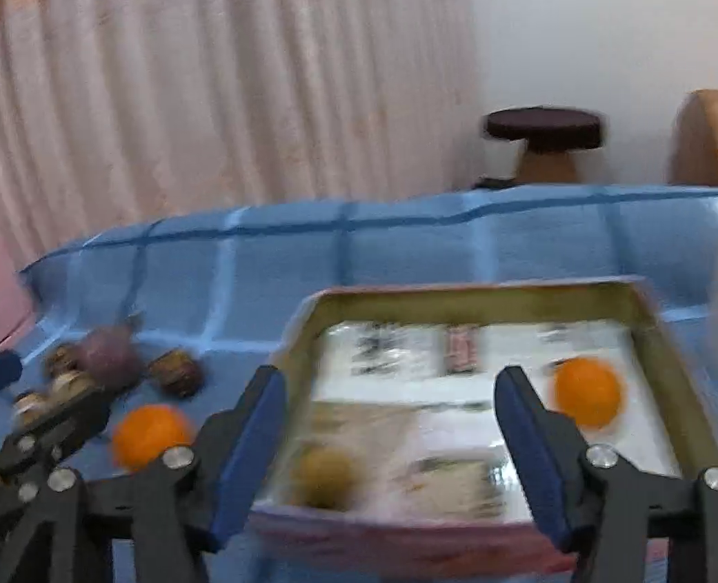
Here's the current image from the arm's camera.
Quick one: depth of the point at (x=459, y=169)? Approx. 233.2 cm.
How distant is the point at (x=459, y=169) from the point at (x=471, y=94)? Approx. 47.2 cm.
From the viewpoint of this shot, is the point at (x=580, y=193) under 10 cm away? No.
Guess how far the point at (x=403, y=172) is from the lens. Approx. 196.2 cm.
